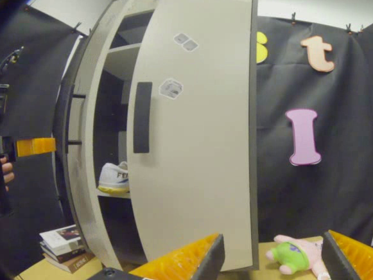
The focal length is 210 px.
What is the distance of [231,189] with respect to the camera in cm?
43.1

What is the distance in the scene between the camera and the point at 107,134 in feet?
2.446

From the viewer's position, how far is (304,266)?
1.661 ft

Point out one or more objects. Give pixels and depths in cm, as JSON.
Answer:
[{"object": "white shoe", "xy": [115, 177], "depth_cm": 46.9}]

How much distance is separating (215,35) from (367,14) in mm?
1382

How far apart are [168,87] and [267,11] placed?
1067 mm

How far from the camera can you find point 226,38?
17.21 inches

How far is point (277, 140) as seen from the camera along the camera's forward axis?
0.889 m

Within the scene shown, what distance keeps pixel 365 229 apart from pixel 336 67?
3.562 ft

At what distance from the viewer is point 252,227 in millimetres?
436

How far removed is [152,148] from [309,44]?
1.049 m

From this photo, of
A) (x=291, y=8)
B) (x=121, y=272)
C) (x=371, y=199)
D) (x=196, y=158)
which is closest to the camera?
(x=121, y=272)

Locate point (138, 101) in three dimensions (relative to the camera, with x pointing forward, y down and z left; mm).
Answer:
(385, -81, 96)

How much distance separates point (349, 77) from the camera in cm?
80.2

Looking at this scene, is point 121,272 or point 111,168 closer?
point 121,272

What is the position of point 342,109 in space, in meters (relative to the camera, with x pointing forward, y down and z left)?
(0.806, -0.199, -0.764)

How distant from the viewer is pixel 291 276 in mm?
503

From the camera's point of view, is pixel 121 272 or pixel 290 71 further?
pixel 290 71
